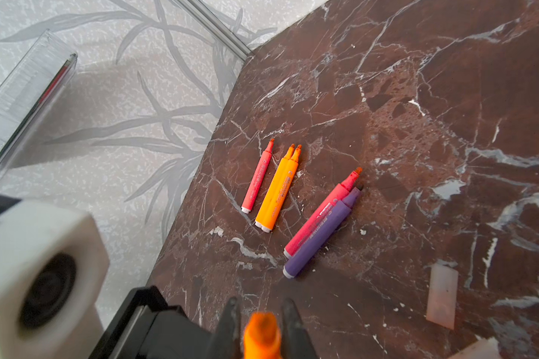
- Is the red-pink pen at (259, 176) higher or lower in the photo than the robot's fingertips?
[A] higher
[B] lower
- A
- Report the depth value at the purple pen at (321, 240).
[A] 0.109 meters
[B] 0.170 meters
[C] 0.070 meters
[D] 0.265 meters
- D
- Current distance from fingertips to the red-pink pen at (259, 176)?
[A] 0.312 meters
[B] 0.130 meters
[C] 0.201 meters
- A
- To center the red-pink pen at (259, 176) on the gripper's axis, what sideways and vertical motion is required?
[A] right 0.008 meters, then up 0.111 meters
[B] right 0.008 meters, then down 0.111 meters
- B
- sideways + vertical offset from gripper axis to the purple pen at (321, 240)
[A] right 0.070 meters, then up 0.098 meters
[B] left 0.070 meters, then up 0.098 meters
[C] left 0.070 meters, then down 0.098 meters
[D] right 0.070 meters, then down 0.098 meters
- D
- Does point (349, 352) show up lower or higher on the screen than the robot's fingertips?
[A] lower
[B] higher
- A
